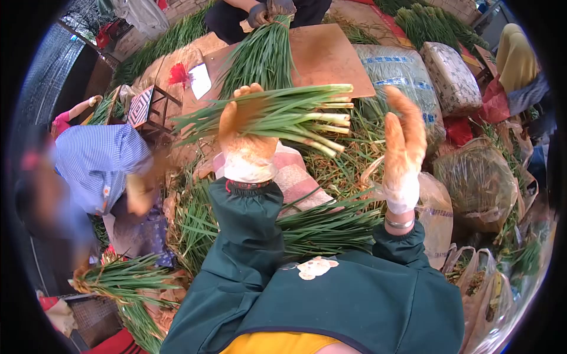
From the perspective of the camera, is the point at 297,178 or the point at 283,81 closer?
the point at 297,178

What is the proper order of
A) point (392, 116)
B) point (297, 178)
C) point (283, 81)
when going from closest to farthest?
point (392, 116) → point (297, 178) → point (283, 81)

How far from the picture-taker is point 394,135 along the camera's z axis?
0.627 ft

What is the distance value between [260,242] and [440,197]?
1.938ft

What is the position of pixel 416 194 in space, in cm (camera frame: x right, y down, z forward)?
(19.8, 2.8, 22.1)

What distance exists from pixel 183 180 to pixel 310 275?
0.992 meters

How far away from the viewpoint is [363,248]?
15.13 inches

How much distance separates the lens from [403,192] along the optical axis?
8.38 inches

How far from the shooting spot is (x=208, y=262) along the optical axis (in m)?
0.283

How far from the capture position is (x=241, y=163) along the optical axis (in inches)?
9.18

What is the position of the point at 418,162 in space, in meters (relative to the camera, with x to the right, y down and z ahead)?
(0.172, -0.017, 0.189)

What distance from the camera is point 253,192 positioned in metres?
0.241

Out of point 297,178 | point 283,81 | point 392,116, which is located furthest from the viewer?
point 283,81

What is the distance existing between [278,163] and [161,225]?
73.5 centimetres

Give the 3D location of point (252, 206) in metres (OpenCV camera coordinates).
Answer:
(-0.043, 0.040, 0.234)

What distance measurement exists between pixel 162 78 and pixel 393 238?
1839 mm

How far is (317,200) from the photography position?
1.402ft

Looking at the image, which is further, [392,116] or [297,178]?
[297,178]

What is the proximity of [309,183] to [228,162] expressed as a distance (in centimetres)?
25.2

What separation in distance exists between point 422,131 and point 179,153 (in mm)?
1196

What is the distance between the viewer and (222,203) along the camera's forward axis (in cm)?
23.2

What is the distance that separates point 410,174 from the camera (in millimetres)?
199
